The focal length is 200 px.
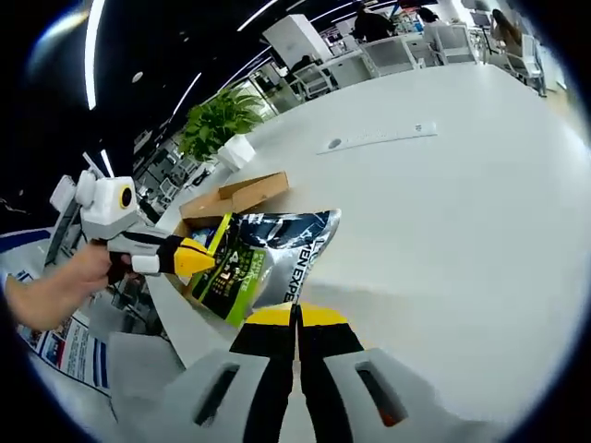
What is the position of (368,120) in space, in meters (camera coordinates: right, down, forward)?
(0.191, -0.261, 0.443)

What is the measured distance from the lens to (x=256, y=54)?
13.927 feet

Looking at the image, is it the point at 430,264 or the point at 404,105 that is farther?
the point at 404,105

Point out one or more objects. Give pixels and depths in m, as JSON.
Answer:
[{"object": "potted plant", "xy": [217, 120], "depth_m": 0.619}]

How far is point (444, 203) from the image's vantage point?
20.1 centimetres

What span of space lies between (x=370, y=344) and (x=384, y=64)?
2089 millimetres

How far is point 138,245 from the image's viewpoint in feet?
0.534

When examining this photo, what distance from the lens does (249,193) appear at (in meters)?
0.330

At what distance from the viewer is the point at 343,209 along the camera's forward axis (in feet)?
0.992

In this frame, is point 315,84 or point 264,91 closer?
point 315,84

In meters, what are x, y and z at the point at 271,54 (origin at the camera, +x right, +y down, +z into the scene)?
(-0.718, -4.788, 4.136)

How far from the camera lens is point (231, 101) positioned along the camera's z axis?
614 millimetres

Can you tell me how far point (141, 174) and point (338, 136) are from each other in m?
7.059

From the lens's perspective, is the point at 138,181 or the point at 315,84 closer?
the point at 315,84

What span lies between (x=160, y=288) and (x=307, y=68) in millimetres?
3298

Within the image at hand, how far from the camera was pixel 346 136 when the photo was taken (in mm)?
449

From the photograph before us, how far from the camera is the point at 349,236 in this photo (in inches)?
10.40

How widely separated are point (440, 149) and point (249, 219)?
32.4cm
